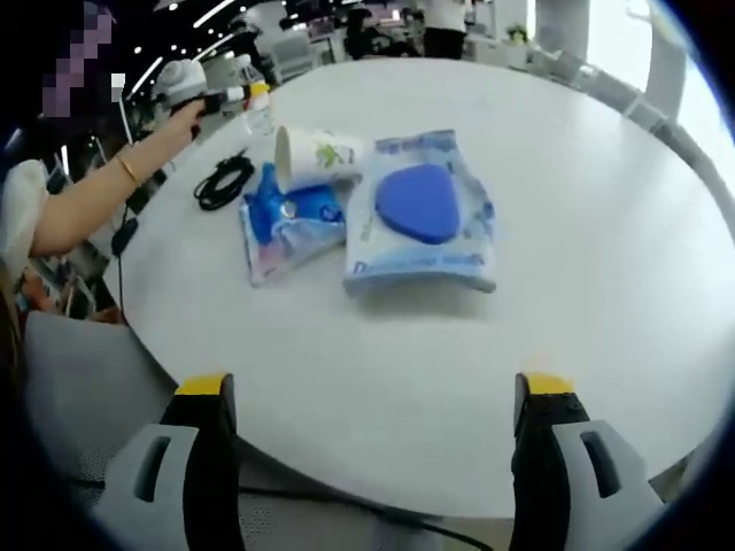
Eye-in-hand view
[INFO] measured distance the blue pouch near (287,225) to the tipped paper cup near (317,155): 3 inches
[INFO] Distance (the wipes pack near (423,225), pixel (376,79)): 23 inches
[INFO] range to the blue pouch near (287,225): 7 inches
